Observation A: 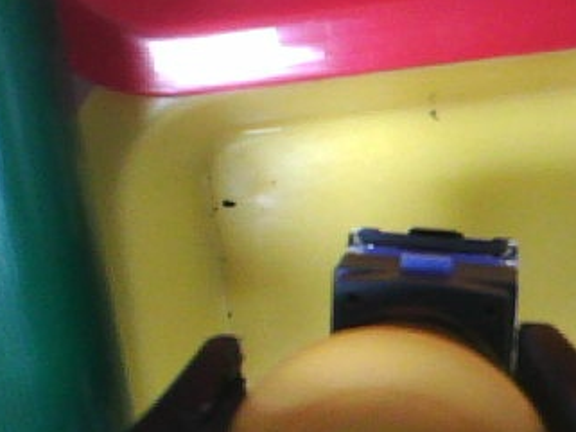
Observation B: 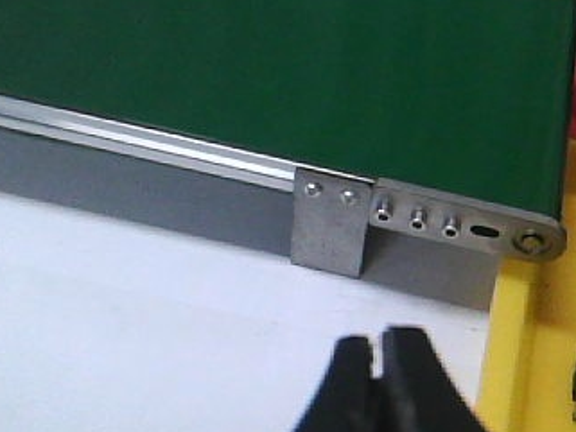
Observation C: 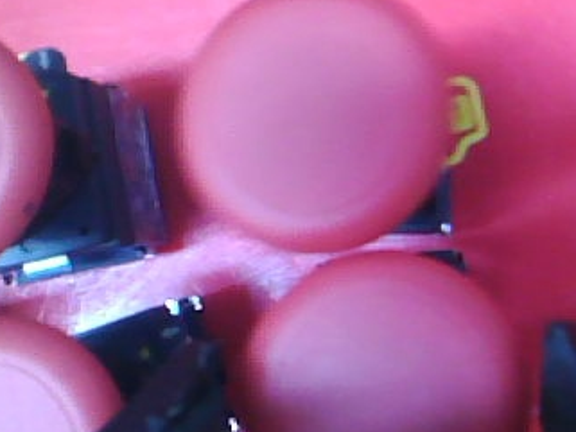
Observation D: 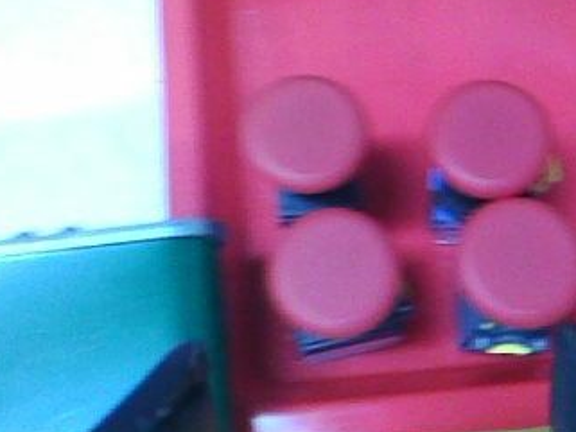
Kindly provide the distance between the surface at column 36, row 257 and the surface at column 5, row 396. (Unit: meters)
approximately 0.040 m
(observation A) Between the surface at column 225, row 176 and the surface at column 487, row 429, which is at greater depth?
the surface at column 225, row 176
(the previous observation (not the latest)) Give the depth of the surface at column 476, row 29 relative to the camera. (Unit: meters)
approximately 0.194 m
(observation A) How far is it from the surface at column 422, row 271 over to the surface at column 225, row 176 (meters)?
approximately 0.099 m
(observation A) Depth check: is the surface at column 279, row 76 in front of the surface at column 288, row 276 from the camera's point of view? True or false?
true
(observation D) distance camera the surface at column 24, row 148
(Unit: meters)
approximately 0.358 m
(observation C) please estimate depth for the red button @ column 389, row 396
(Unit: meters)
approximately 0.114 m
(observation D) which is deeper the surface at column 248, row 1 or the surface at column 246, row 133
the surface at column 248, row 1
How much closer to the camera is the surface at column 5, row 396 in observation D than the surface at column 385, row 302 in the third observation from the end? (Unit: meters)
0.144 m
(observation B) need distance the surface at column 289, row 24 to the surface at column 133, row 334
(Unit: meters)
approximately 0.156 m
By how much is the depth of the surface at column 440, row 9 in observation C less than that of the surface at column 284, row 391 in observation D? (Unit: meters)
0.112 m
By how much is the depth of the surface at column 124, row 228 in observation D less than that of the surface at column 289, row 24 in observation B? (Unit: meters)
0.141 m
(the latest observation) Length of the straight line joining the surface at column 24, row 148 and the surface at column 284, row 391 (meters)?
approximately 0.143 m
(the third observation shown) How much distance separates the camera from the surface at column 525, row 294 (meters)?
approximately 0.189 m
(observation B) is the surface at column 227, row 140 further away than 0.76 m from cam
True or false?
false
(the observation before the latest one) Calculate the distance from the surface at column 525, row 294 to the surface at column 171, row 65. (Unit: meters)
approximately 0.094 m
